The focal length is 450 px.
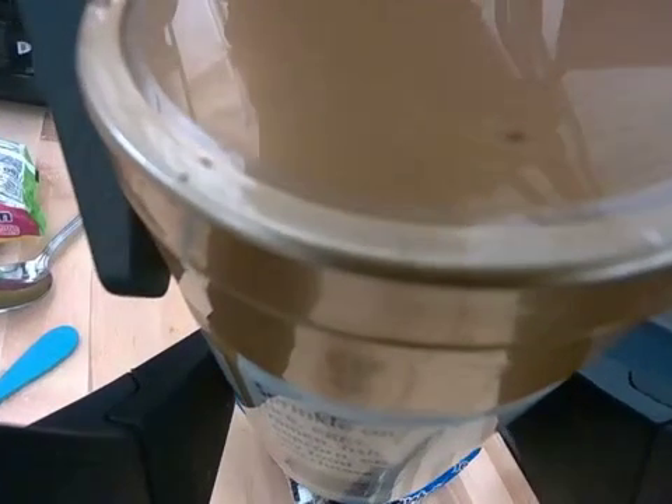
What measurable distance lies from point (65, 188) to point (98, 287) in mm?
111

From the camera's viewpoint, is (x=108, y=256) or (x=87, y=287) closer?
(x=108, y=256)

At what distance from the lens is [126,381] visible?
70 millimetres

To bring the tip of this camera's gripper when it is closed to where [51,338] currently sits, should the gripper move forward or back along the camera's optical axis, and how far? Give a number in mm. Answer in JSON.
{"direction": "forward", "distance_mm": 152}

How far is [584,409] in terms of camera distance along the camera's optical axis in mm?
70

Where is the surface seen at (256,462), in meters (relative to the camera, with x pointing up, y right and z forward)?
(-0.121, -0.046, 0.257)

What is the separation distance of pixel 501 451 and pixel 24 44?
0.532 meters

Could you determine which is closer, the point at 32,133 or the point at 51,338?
the point at 51,338

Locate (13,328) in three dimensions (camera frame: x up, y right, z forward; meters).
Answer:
(-0.045, -0.190, 0.260)

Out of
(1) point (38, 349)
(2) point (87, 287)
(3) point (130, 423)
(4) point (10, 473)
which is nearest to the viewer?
(4) point (10, 473)

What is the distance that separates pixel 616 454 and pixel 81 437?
0.069m

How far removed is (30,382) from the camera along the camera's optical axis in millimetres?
242

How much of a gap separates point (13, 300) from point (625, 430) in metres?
0.300

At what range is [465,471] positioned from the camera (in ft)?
1.002

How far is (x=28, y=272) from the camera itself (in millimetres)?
277

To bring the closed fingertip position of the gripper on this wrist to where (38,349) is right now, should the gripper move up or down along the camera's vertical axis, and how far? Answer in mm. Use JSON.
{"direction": "down", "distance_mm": 36}

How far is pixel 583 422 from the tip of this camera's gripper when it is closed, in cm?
5.0

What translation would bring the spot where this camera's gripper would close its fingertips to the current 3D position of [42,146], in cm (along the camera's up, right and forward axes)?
(11.2, -26.3, 27.8)

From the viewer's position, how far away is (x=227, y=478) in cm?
24.5

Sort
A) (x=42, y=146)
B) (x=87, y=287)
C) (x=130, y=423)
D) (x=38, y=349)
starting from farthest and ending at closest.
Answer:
(x=42, y=146), (x=87, y=287), (x=38, y=349), (x=130, y=423)

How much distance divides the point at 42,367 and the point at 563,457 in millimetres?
267

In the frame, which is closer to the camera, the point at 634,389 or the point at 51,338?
the point at 634,389

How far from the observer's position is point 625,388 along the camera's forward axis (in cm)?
6.9

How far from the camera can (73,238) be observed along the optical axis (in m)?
0.325

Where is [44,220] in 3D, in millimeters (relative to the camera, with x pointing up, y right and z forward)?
(21, -196, 298)

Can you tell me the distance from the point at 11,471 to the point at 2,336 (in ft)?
0.904

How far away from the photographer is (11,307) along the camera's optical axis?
260 mm
